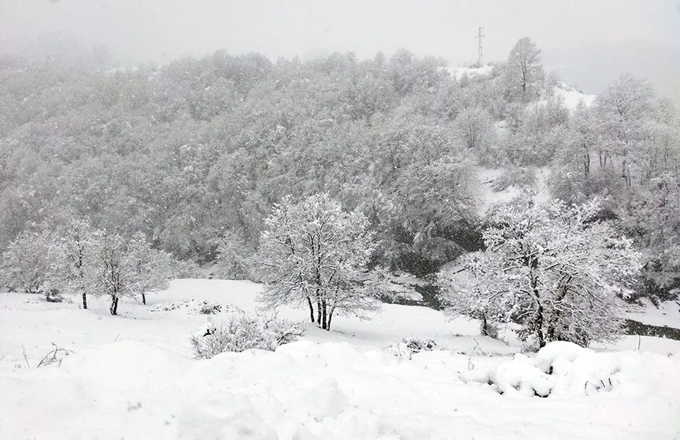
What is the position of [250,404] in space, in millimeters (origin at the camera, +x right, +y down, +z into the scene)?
(-1116, 2299, 4547)

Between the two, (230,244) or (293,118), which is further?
(293,118)

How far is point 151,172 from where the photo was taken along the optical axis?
50.5 m

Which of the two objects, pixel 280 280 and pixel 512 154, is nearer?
pixel 280 280

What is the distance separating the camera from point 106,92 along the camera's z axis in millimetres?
67438

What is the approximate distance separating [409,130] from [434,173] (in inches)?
296

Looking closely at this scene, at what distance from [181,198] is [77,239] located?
27.8 m

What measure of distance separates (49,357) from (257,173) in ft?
139

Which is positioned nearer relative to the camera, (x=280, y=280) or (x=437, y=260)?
(x=280, y=280)

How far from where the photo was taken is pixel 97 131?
5894 centimetres

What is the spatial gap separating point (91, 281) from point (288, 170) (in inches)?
1216

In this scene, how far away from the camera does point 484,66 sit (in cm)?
6225

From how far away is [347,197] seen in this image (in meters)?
42.1

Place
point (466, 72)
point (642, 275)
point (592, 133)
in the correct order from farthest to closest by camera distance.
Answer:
point (466, 72) → point (592, 133) → point (642, 275)

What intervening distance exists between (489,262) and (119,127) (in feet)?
209

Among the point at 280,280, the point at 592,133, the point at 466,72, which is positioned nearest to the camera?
the point at 280,280

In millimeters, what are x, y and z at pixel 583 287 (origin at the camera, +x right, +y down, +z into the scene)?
(8608, 2375, 12883)

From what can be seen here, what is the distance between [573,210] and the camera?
13.9 m

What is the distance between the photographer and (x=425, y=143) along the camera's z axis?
4094 centimetres

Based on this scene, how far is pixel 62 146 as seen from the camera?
5509 cm

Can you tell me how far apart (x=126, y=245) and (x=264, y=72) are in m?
51.0

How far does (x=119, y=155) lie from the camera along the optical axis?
181 ft

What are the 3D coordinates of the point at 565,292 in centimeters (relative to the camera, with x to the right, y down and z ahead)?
(791, 254, 1279)
